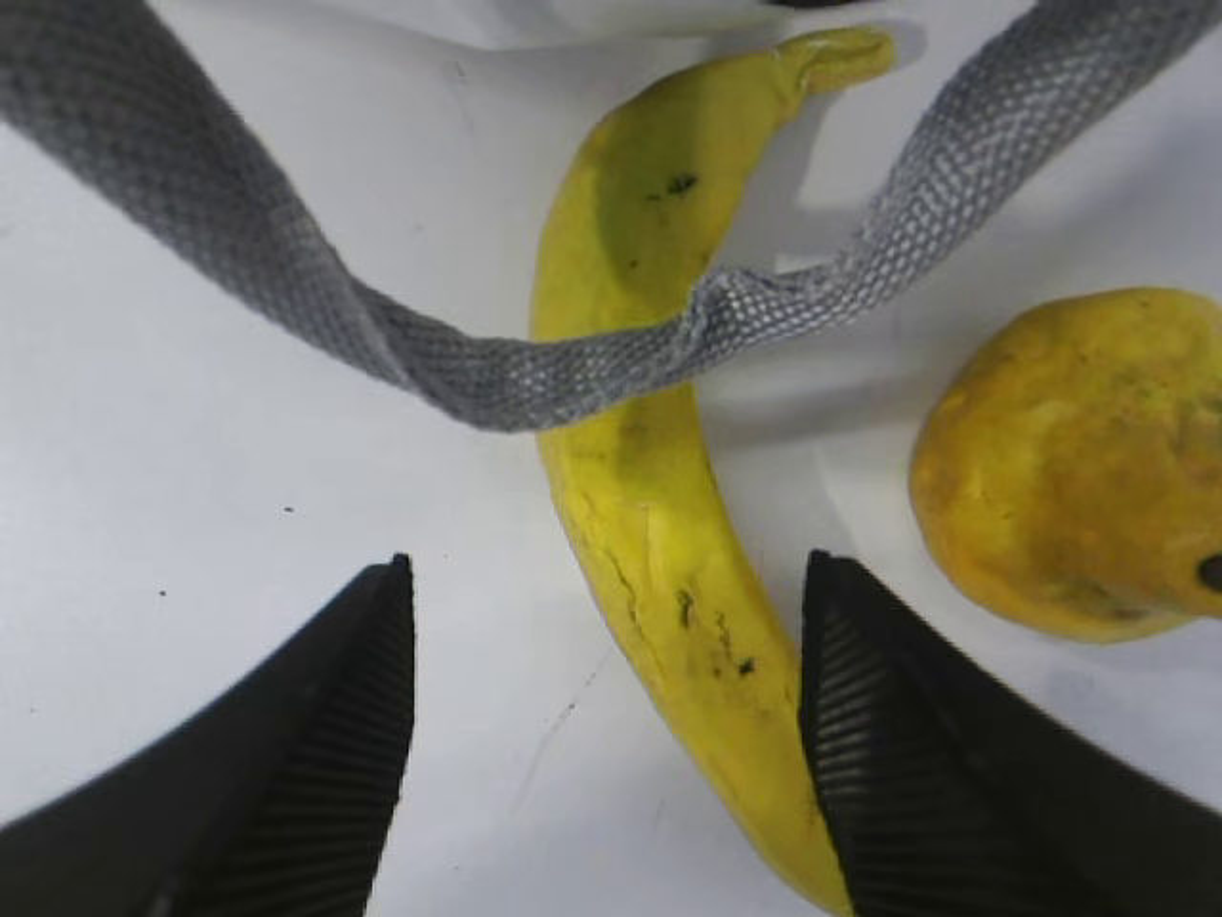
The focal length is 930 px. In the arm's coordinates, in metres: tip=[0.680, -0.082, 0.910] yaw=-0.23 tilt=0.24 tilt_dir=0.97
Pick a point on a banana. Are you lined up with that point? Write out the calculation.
Banana: pixel (648, 459)
Spot straight below the gripper: (571, 494)
Offset right in the picture: about 0.015 m
Offset up in the picture: about 0.008 m
Picture right, in the arm's axes = (cos(yaw), sin(yaw)) = (cos(-0.23), sin(-0.23)) = (0.974, -0.228)
Picture up, in the arm's axes = (-sin(yaw), cos(yaw)) = (0.228, 0.974)
Move = offset right * picture right + offset up * picture up = 0.015 * (0.974, -0.228) + 0.008 * (0.228, 0.974) = (0.016, 0.004) m
Target = tip + move = (0.680, -0.082) + (0.016, 0.004) = (0.696, -0.078) m
Length of the move = sqrt(0.016^2 + 0.004^2) = 0.016 m
Lined up (within 0.02 m)? 0.016 < 0.02, so yes
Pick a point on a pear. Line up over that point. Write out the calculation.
Pear: pixel (1070, 459)
Spot straight below the gripper: (571, 494)
Offset right in the picture: about 0.085 m
Offset up in the picture: about 0.011 m
Picture right, in the arm's axes = (cos(yaw), sin(yaw)) = (cos(-0.23), sin(-0.23)) = (0.974, -0.228)
Picture up, in the arm's axes = (-sin(yaw), cos(yaw)) = (0.228, 0.974)
Move = offset right * picture right + offset up * picture up = 0.085 * (0.974, -0.228) + 0.011 * (0.228, 0.974) = (0.085, -0.009) m
Target = tip + move = (0.680, -0.082) + (0.085, -0.009) = (0.765, -0.091) m
Length of the move = sqrt(0.085^2 + (-0.009)^2) = 0.085 m
Lined up already (within 0.02 m)? 0.085 >= 0.02, so no
